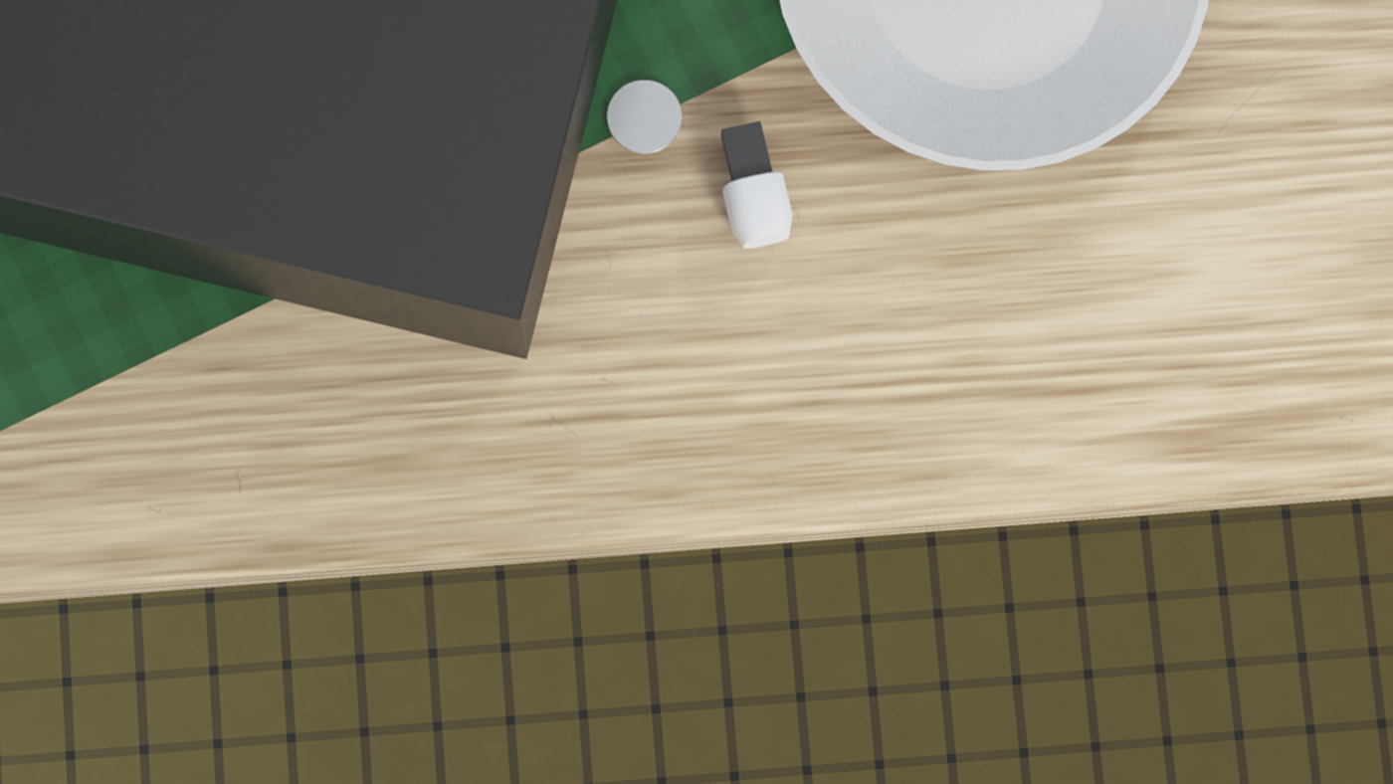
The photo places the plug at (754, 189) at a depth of 896 mm.
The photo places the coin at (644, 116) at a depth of 916 mm.
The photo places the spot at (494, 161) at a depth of 840 mm.
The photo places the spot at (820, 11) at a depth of 909 mm.
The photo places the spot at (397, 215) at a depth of 837 mm.
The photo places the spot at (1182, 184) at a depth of 921 mm.
